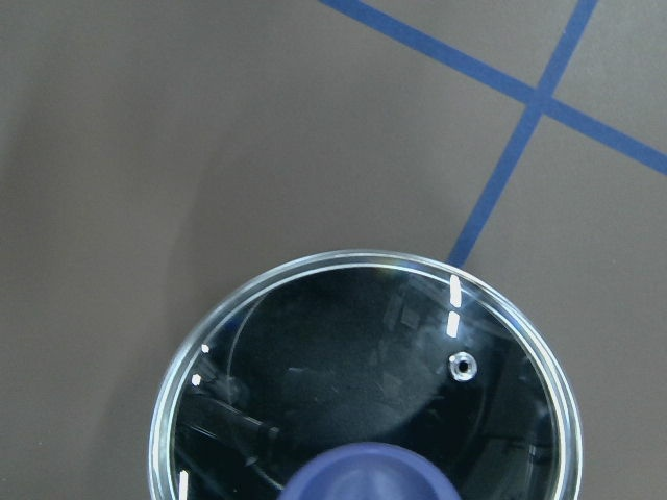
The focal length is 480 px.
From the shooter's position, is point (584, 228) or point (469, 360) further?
point (584, 228)

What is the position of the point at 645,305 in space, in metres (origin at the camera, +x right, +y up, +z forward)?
(0.181, -0.031, 0.280)

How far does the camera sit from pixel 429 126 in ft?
0.888

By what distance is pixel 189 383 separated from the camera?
237 millimetres

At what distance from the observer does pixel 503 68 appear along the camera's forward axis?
10.52 inches

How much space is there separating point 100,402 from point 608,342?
0.990 feet

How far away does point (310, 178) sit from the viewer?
27.4cm

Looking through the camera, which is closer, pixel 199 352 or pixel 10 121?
pixel 199 352

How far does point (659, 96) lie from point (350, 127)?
17.2cm

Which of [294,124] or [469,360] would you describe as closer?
[469,360]

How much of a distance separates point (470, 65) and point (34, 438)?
33.6 cm

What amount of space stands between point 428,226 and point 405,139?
0.051 meters

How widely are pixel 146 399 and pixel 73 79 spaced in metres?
0.188

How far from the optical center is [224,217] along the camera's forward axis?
277 millimetres

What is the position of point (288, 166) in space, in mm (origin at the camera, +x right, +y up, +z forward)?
(-26, 49, 274)

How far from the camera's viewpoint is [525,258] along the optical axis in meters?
0.278

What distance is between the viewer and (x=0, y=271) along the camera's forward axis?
11.07 inches

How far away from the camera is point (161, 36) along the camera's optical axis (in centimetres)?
26.7

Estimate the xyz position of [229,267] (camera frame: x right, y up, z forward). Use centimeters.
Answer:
(-6.0, -0.9, 28.0)

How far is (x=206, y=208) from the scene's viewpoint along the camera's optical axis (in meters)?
0.277

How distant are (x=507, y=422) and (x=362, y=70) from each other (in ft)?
0.664
